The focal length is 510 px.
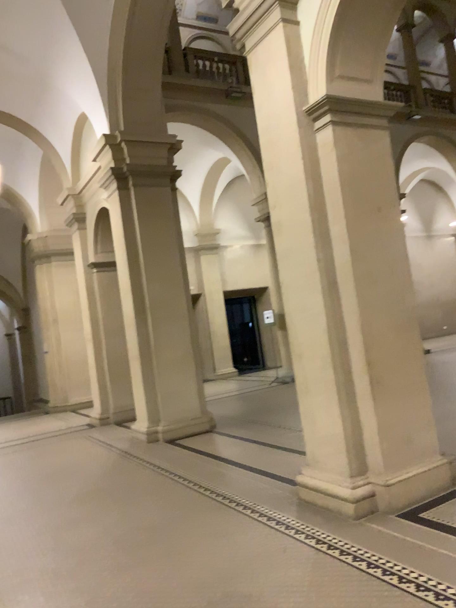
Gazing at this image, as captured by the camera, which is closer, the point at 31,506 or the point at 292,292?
the point at 292,292

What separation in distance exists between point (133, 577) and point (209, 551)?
0.53m

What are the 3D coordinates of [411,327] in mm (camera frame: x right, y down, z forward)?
(1476, 244, 4078)

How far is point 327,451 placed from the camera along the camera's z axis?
412 cm

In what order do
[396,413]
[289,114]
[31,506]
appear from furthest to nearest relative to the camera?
[31,506] → [289,114] → [396,413]

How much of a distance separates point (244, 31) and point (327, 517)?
4132 millimetres

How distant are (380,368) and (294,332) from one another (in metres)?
0.77

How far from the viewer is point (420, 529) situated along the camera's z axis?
134 inches

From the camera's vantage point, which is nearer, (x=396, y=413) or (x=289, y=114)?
(x=396, y=413)

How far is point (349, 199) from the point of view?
3959 millimetres

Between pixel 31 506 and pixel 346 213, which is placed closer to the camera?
pixel 346 213

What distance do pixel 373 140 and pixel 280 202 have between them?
2.90 feet

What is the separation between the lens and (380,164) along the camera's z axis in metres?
4.12

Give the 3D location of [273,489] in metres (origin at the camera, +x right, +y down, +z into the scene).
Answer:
(0.42, 1.73, 4.57)

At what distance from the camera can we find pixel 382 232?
4051mm

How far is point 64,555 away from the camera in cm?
378

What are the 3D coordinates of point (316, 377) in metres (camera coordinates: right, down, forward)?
(0.73, 0.66, 4.17)

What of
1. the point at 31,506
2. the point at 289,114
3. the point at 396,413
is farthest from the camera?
the point at 31,506

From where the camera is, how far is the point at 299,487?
14.8 ft

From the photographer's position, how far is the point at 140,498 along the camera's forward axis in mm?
4801

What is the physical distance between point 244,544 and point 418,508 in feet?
4.24

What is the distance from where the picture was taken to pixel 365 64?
4.09 metres

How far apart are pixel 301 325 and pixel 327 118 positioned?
1.68m
